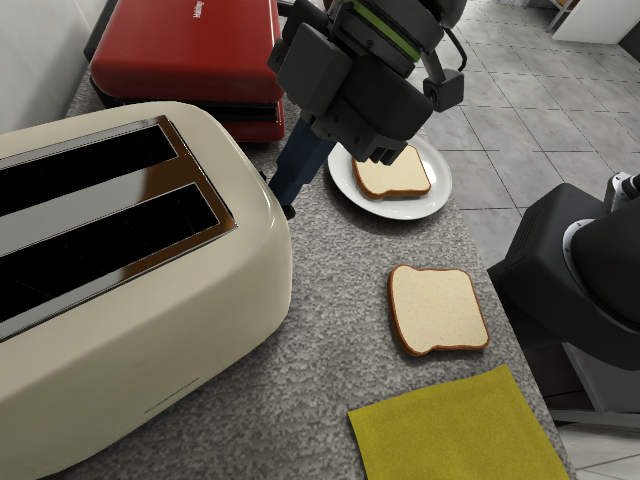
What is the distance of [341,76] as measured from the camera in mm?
163

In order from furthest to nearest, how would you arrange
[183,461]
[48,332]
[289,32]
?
[183,461]
[289,32]
[48,332]

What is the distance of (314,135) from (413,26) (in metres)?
0.086

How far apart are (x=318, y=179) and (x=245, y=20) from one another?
0.244 m

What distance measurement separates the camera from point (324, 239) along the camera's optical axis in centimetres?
37.8

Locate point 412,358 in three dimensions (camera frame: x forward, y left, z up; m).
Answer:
(0.318, -0.106, -0.135)

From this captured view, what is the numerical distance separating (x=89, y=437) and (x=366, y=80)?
282mm

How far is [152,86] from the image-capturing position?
331mm

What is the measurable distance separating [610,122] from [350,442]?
317.8cm

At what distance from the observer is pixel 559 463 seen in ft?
0.926

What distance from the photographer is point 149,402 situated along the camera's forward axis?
0.662 feet

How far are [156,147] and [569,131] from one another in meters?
2.802

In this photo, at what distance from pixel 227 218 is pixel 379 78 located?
0.114 m

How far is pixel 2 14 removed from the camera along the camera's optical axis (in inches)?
13.25

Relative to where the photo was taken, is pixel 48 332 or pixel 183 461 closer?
pixel 48 332

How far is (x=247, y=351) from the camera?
0.274 metres

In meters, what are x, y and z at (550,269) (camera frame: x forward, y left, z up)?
(0.369, -0.306, -0.039)

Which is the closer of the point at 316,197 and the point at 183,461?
the point at 183,461

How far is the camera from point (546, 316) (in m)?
0.405

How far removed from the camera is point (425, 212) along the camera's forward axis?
0.402 metres

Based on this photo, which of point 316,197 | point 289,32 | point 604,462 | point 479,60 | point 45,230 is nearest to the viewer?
point 45,230

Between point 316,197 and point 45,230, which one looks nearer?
point 45,230

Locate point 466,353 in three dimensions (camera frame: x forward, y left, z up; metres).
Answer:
(0.329, -0.173, -0.134)
